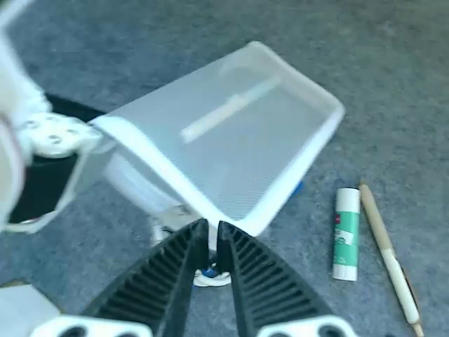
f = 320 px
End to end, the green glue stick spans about 0.079 m.
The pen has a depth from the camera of 0.274 m.
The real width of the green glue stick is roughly 0.019 m.
